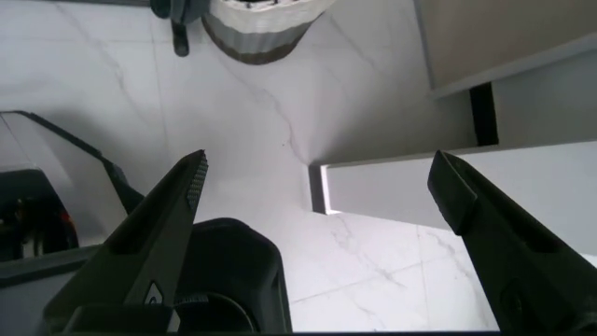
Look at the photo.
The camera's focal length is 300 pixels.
The surface at x=374, y=314 — depth? Answer in inches. No need to be exact.
Answer:
40 in
How distant is the surface at x=453, y=52 from the surface at x=544, y=35? Answer in inches. No need to be exact.
Answer:
11 in
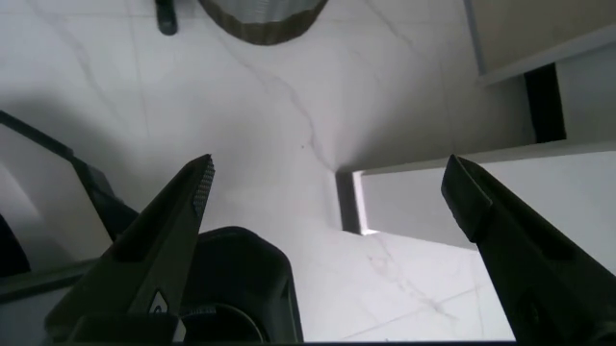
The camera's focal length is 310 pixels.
The surface at x=320, y=59 — depth? Answer in inches. No need to be exact.
Answer:
31 in
How distant is the surface at x=122, y=177 from the surface at x=320, y=59? Answer in inches. No need to be exact.
Answer:
21 in
